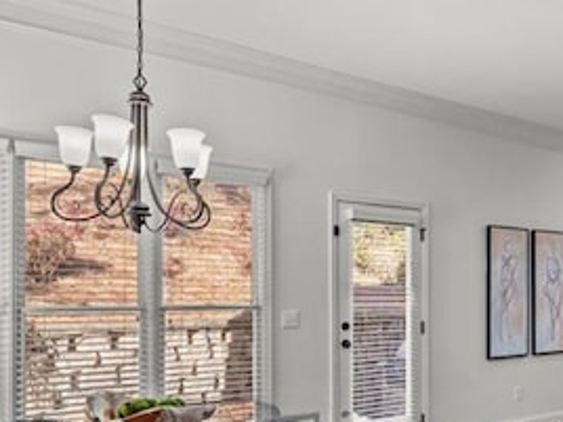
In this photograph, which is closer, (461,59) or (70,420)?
(70,420)

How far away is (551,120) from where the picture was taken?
17.2ft

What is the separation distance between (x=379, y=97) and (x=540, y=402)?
117 inches

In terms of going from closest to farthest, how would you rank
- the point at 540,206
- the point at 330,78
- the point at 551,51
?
the point at 551,51
the point at 330,78
the point at 540,206

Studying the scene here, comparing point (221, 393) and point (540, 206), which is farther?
point (540, 206)

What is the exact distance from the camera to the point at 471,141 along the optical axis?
5.13 m

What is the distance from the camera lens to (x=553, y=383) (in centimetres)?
524

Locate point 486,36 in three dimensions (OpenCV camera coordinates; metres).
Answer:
(1.20, -1.01, 3.68)

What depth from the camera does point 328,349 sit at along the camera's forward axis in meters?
4.32

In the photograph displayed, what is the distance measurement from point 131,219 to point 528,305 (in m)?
3.57

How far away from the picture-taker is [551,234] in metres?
5.40

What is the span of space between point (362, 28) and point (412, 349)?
2.29 m

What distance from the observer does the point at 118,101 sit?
4025 millimetres

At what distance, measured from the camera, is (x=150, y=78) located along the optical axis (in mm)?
4084

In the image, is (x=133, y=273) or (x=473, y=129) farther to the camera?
(x=473, y=129)

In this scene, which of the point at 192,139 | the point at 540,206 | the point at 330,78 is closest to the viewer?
the point at 192,139

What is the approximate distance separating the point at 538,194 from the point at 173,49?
3.25 m

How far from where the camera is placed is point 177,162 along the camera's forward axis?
9.98 feet

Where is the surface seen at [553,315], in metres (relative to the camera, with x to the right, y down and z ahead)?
(2.44, 0.93, 5.30)

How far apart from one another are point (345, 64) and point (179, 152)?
171 centimetres

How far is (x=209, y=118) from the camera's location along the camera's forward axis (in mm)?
4210

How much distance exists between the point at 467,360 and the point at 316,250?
5.28 feet

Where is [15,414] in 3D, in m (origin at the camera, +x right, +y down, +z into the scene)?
(-1.30, 1.05, 3.53)
